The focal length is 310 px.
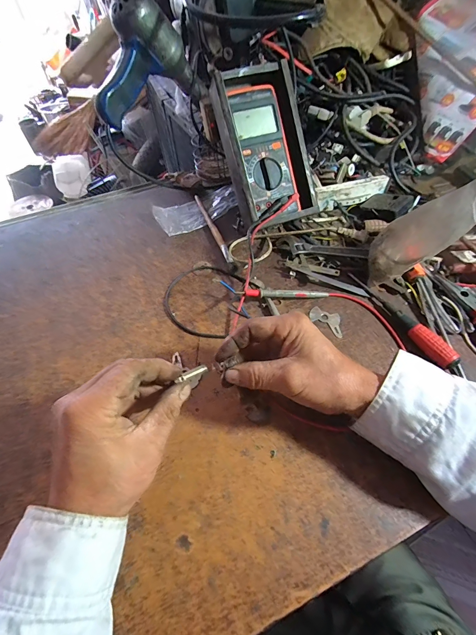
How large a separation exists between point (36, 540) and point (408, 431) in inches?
10.82

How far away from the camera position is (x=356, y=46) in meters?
0.53

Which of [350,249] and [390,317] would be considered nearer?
[390,317]

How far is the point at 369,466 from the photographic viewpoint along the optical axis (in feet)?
0.97

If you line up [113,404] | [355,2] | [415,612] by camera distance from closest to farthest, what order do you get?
1. [113,404]
2. [415,612]
3. [355,2]

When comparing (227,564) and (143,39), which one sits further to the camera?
(143,39)

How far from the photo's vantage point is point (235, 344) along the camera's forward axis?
29.5cm

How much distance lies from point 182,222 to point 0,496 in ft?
1.34

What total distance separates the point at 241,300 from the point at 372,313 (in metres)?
0.17

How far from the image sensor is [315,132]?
0.55 meters

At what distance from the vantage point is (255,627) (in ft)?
0.77

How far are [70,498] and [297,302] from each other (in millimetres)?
315

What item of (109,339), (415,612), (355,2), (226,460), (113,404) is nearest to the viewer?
(113,404)

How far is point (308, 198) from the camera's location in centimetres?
46.7

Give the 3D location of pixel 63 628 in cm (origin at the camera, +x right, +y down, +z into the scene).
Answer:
(-9.9, 17.7, 17.7)

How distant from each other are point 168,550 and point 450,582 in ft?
3.46

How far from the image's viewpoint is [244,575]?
0.824ft

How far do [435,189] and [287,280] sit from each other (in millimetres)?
301

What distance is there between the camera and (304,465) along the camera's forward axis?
0.983ft

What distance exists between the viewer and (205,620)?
236 mm

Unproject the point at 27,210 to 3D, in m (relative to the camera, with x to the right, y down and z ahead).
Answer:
(-1.126, -0.569, 1.656)

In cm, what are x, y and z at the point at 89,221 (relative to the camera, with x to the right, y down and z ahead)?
(-24.7, -16.0, 51.5)
